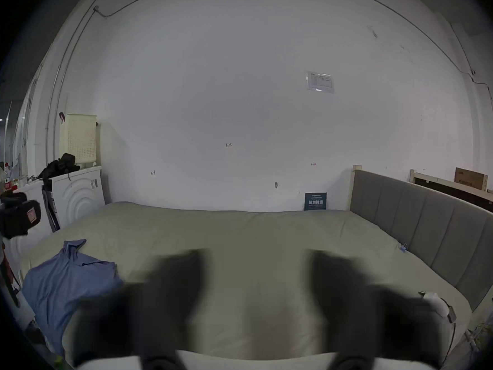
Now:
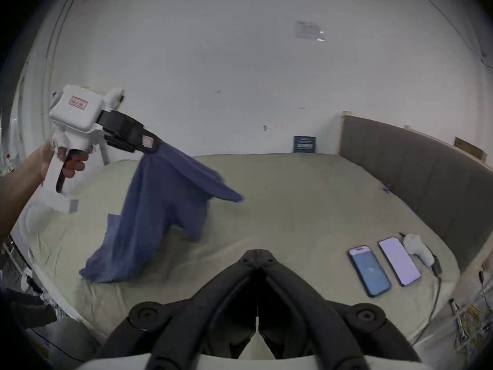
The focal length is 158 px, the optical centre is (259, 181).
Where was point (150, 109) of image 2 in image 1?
[156, 155]
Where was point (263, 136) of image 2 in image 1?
[273, 194]
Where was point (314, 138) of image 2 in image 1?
[325, 194]
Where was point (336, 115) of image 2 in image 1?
[347, 170]
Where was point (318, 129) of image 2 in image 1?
[329, 185]
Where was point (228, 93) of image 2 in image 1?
[239, 147]
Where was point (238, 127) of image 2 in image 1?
[248, 183]
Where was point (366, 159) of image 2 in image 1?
[380, 217]
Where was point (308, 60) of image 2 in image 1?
[319, 114]
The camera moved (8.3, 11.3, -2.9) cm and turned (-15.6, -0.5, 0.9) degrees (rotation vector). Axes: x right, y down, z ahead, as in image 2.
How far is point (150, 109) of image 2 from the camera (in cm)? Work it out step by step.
In image 1: (156, 155)
Lens distortion: too large to triangulate
Estimated depth ≈ 100.7 cm
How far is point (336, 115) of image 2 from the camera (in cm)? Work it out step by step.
In image 1: (347, 170)
Lens distortion: too large to triangulate
Estimated depth ≈ 108.5 cm
